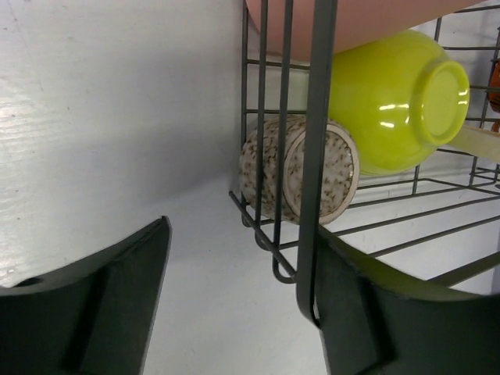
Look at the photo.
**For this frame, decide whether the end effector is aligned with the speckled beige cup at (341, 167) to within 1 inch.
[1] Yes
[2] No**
2

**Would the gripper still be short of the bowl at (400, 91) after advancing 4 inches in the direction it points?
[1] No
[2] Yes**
1

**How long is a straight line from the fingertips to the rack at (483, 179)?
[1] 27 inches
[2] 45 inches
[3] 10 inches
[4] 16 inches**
4

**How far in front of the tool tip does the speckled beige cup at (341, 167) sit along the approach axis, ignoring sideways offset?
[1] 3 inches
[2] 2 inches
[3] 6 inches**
2

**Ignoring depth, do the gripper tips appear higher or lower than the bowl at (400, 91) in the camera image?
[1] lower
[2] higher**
1

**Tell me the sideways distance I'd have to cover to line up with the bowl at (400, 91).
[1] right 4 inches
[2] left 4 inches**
1

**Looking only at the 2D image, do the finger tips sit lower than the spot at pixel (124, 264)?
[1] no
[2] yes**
1

